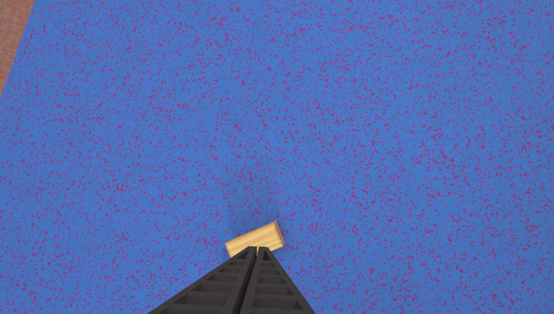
- the spot at pixel (49,285) forward distance from tips along the gripper's axis: 14 cm
- lateral gap from the jaws to the spot at pixel (49,285): left: 21 cm
- in-hand camera vertical offset from the gripper's centerline to the spot at pixel (49,285): down: 8 cm
- the spot at pixel (114,292) vertical alignment error from the gripper's centerline, hand camera: down: 8 cm
- claw tip to the block at (257,239) distance: 11 cm
- side offset from the jaws to the spot at pixel (250,5): left: 2 cm
